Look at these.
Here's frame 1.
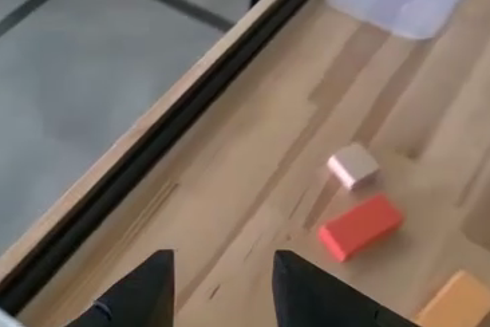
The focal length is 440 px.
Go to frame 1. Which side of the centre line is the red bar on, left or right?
right

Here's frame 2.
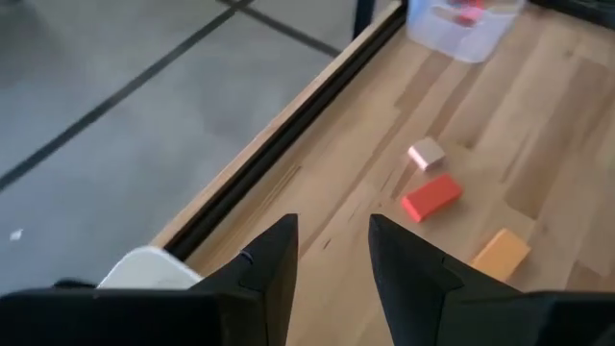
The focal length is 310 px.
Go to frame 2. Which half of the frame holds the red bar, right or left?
right

